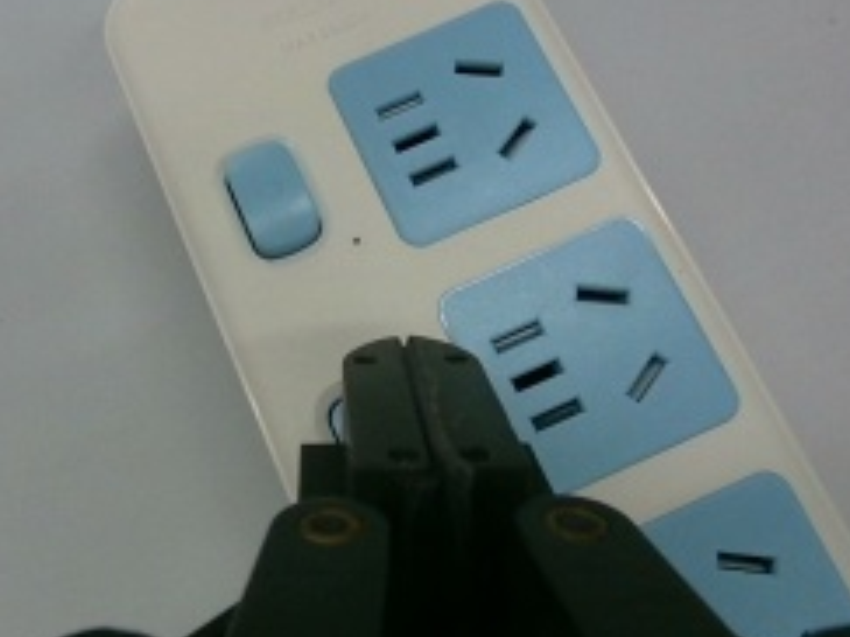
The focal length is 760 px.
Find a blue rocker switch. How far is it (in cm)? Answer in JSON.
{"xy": [271, 197], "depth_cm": 11.9}
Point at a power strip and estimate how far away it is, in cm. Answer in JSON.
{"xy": [176, 50], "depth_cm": 12.8}
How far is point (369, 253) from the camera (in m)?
0.117
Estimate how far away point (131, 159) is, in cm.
15.6
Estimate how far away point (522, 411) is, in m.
0.110
